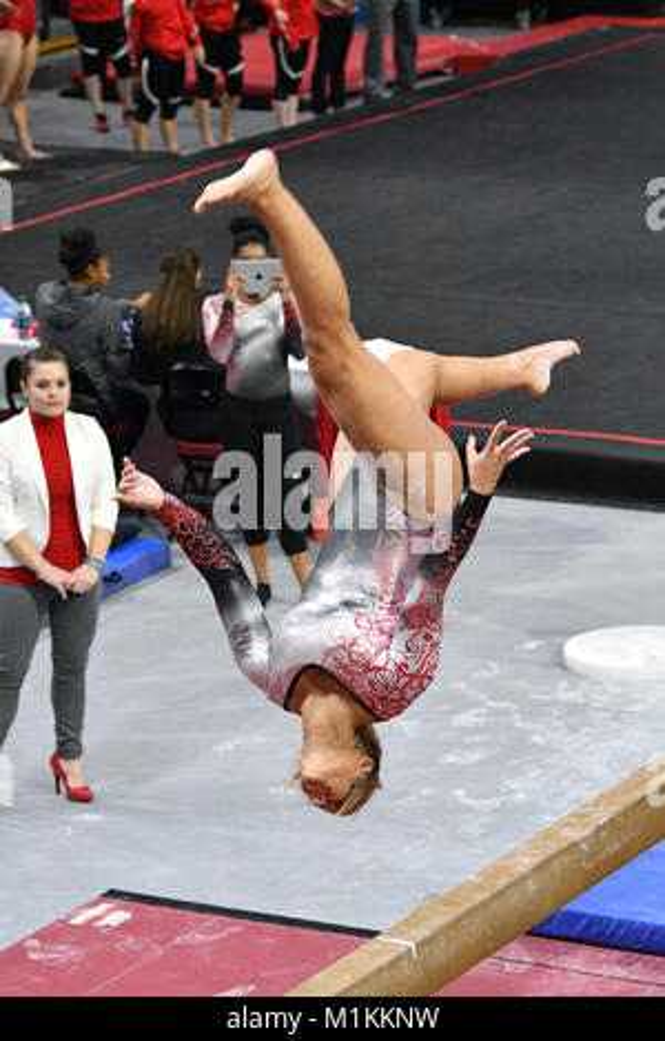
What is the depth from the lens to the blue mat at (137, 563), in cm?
1341.4
